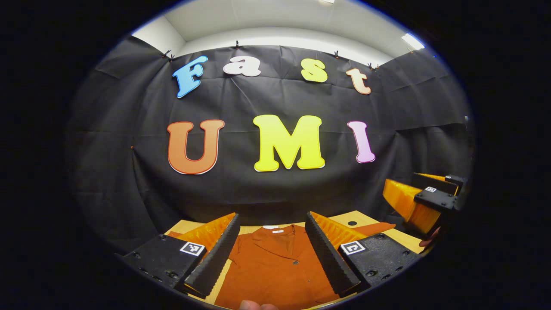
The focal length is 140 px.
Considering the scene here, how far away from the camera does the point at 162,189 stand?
53.7 cm

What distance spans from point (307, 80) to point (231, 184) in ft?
2.488

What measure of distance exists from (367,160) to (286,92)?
24.81 inches

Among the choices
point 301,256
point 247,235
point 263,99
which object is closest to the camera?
point 301,256

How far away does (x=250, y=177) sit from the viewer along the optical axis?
59.1 centimetres

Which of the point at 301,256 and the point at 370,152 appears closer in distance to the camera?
the point at 301,256

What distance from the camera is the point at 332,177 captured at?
63.3cm

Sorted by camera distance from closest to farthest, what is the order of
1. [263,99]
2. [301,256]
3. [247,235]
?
1. [301,256]
2. [247,235]
3. [263,99]

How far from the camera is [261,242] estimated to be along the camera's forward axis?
0.474m

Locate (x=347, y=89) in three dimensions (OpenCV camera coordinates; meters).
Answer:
(0.466, -0.492, 0.678)

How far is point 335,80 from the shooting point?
68.4cm

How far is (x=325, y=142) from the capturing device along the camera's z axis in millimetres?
645

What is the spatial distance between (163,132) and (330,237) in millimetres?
805

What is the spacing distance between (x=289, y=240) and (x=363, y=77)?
4.128ft

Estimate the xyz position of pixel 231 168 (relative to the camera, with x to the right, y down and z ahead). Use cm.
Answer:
(-18.7, 4.9, 58.5)

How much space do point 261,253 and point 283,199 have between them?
29.9cm

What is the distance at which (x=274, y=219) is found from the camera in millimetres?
637

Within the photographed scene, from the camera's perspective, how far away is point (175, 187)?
1.785 feet

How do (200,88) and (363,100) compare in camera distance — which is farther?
(363,100)

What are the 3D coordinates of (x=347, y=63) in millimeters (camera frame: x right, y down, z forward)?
(546, -800, 679)

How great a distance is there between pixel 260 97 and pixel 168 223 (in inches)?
38.51

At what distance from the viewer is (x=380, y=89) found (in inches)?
27.20

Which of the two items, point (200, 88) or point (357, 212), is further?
point (357, 212)
